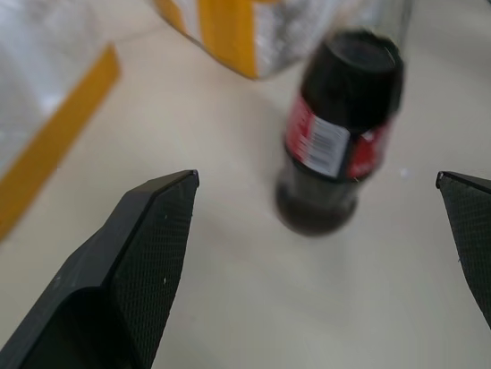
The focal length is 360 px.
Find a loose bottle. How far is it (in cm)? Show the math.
Position in the image: (343, 136)
Edges: (307, 69), (401, 97)
Size in the image = √((401 - 307)² + (97 - 69)²) = 98 px
Physical size ≈ 4.4 cm
Depth = focal length × physical size / size in the image = 360 × 4.4 / 98 = 16.2 cm
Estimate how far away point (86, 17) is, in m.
0.24
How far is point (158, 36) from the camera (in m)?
0.33
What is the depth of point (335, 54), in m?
0.15
